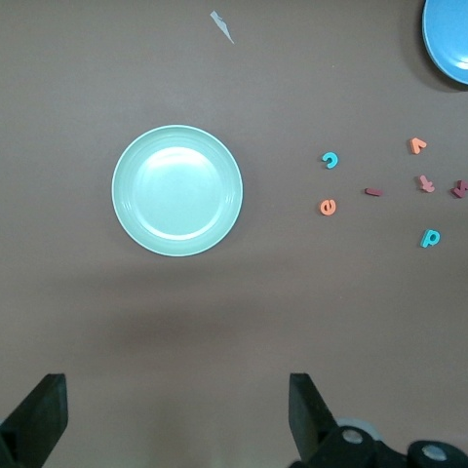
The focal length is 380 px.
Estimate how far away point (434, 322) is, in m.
0.67
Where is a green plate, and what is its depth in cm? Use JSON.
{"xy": [177, 190], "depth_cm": 59.4}
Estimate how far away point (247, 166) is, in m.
0.60
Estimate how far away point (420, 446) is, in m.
0.10
